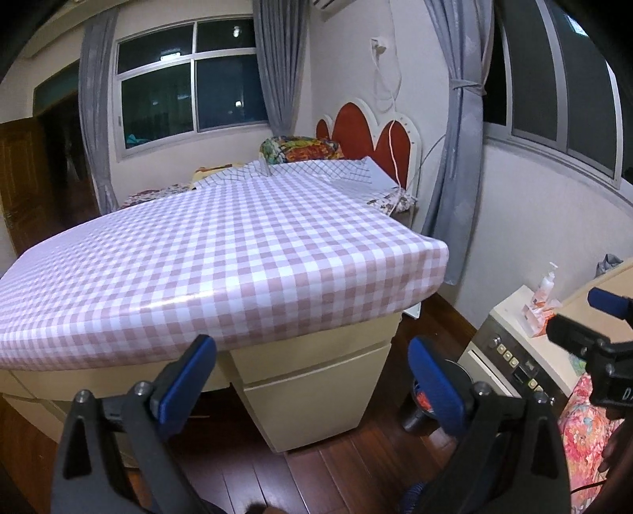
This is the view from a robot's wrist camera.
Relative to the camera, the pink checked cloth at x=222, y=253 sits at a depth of 302 mm.
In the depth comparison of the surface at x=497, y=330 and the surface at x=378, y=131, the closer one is the surface at x=497, y=330.
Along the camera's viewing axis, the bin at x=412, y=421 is 652 mm out.
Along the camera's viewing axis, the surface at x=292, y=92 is 2009 mm out.
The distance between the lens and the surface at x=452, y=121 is 723 mm.
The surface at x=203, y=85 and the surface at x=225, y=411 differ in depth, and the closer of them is the surface at x=225, y=411.
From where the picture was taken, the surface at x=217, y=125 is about 2052 mm away.
